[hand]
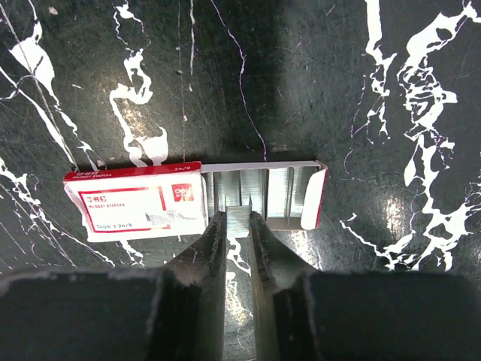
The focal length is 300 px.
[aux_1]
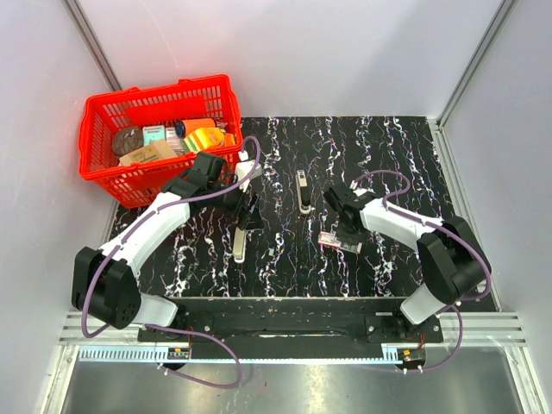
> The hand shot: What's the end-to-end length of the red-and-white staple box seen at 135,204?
6.5 cm
